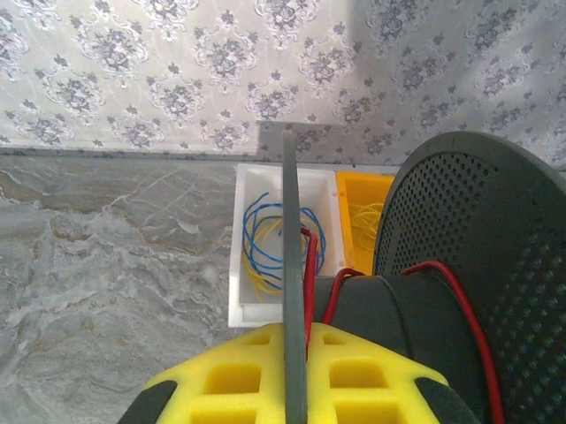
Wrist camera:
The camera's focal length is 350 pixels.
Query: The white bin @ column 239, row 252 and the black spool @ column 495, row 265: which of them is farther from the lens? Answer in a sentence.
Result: As for the white bin @ column 239, row 252 and the black spool @ column 495, row 265, the farther away is the white bin.
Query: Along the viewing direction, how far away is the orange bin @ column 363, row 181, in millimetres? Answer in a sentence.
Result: Along the camera's viewing axis, the orange bin @ column 363, row 181 is 436 millimetres out.
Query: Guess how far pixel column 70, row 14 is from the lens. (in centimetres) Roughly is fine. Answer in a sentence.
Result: The distance from the camera to pixel column 70, row 14 is 33 centimetres.
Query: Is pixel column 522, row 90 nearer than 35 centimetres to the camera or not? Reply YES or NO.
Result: NO.
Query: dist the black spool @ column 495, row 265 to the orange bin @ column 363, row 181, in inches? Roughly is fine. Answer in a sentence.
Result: The orange bin @ column 363, row 181 lies at a distance from the black spool @ column 495, row 265 of about 13 inches.
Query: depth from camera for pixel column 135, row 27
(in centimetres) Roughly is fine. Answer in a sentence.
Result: The depth of pixel column 135, row 27 is 34 centimetres.
